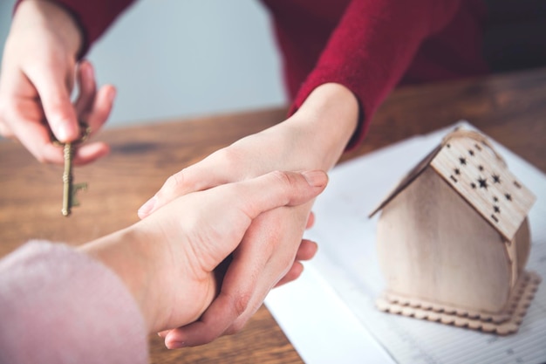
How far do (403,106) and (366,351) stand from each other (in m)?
0.35

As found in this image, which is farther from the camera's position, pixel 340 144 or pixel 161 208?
pixel 340 144

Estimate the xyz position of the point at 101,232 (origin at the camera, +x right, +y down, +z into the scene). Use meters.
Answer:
(-0.16, 0.05, 0.54)

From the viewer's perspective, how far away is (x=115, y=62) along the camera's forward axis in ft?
5.34

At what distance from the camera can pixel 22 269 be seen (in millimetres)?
279

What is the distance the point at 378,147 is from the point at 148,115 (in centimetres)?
107

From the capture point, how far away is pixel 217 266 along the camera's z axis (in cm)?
38

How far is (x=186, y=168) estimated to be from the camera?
40 centimetres

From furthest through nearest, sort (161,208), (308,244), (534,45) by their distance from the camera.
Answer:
(534,45) > (308,244) > (161,208)

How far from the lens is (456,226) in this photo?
0.41m

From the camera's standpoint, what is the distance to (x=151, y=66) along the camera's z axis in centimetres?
163

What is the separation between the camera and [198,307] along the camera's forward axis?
0.36 meters

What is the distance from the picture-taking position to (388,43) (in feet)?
1.70

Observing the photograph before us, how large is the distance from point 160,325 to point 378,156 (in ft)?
1.17

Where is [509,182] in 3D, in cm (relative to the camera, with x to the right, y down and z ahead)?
(18, 0, 43)

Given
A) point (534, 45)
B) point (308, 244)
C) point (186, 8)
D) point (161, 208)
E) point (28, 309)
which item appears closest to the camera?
point (28, 309)

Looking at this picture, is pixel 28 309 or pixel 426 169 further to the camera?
pixel 426 169

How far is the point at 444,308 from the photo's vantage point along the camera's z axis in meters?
0.44

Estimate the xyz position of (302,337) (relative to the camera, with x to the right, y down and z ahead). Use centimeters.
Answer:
(2, 12, 43)

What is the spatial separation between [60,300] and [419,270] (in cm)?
28

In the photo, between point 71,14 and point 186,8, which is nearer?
point 71,14

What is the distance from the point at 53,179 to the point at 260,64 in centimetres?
116

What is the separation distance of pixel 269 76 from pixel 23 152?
112 cm
